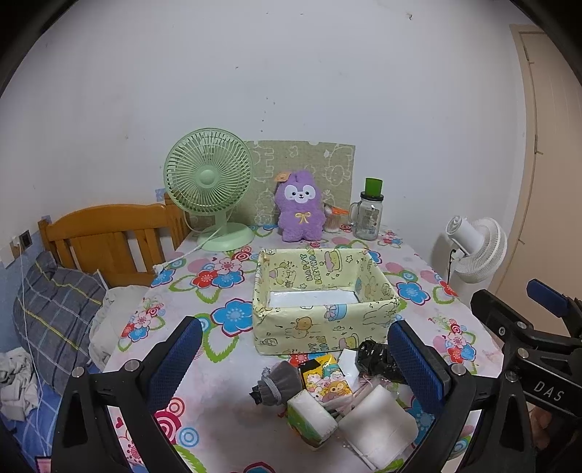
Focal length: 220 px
Prompt: If you sort the purple plush and the green desk fan by negative x ascending, which is at index 0, the purple plush or the green desk fan?
Response: the purple plush

Prompt: Sweeping the gripper from the image's right edge toward its left edge, which object does it meet first, the green desk fan or the cartoon tissue pack?
Response: the cartoon tissue pack

Prompt: Should a centred tool travel away from or towards the right side of the frame to grab the wooden bed headboard at (109,240)?
Response: away from

Prompt: Suppose the cartoon tissue pack and the purple plush traded spots. Would the cartoon tissue pack then be farther from the camera than the purple plush?
Response: yes

